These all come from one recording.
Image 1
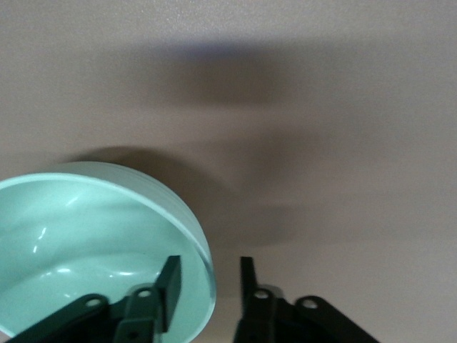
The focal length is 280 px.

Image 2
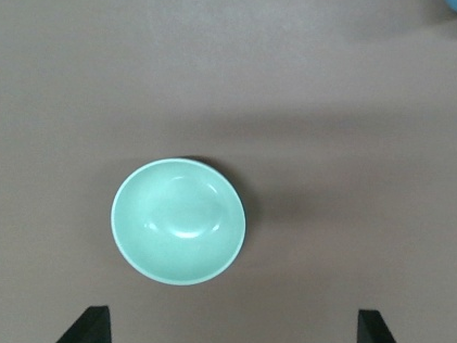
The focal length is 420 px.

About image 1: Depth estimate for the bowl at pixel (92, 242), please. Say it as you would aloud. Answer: seven inches
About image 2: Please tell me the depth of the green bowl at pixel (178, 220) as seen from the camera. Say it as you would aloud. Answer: nineteen inches
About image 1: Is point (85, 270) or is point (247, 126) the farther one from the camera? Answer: point (85, 270)
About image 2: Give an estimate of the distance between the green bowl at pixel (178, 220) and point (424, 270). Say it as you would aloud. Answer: eleven inches
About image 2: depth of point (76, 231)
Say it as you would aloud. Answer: twenty inches
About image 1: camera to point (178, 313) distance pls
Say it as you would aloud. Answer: seven inches
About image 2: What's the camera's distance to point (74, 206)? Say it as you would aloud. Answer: nineteen inches
